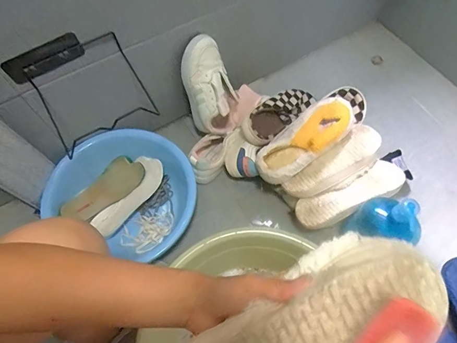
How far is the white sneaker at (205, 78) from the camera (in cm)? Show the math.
Edges: (195, 36), (223, 133)
True size parallel to the image plane ≈ 23.3 cm
Size in pixels = √((223 − 195)² + (133 − 36)²) = 101 px
Focal length ≈ 340 px
Depth = focal length × true size ÷ size in pixels = 340 × 23.3 ÷ 101 = 78.4 cm
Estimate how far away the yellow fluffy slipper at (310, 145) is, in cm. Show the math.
Edges: (259, 174), (350, 104)
True size parallel to the image plane ≈ 24.9 cm
Size in pixels = √((350 − 259)² + (174 − 104)²) = 115 px
Depth = focal length × true size ÷ size in pixels = 340 × 24.9 ÷ 115 = 73.6 cm
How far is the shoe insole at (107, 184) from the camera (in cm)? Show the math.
Edges: (74, 219), (139, 162)
True size parallel to the image plane ≈ 20.7 cm
Size in pixels = √((139 − 74)² + (219 − 162)²) = 86 px
Depth = focal length × true size ÷ size in pixels = 340 × 20.7 ÷ 86 = 81.8 cm
